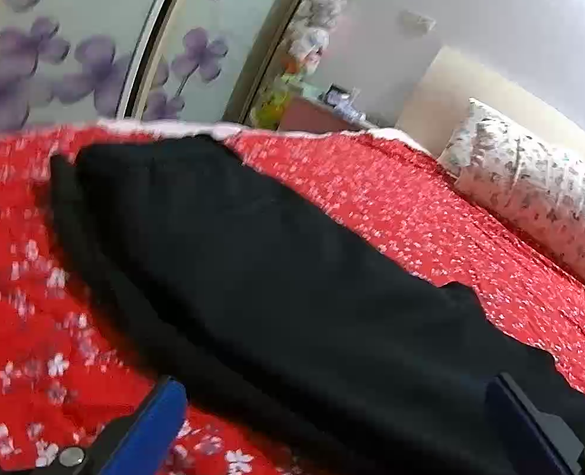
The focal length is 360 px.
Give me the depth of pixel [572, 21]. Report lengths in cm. 124.5 cm
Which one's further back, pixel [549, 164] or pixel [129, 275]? Pixel [549, 164]
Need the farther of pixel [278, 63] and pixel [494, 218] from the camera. Pixel [278, 63]
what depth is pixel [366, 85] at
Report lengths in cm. 184.3 cm
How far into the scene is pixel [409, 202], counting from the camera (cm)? 69.5 cm
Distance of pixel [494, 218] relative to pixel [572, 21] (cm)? 143.3 cm
